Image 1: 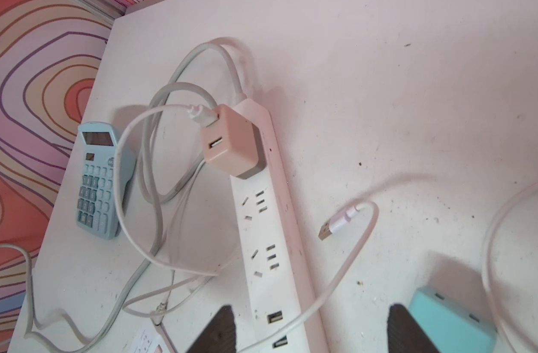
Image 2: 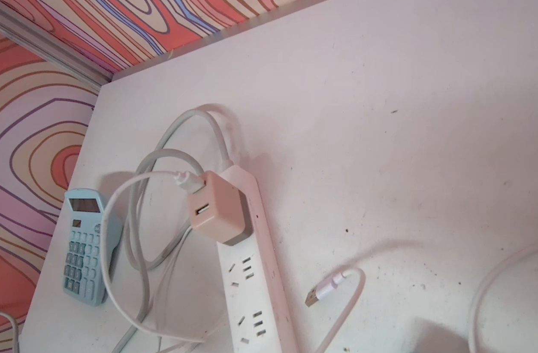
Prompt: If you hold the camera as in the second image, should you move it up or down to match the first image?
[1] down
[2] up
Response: 1

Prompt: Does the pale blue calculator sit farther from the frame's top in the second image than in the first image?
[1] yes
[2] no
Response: 1

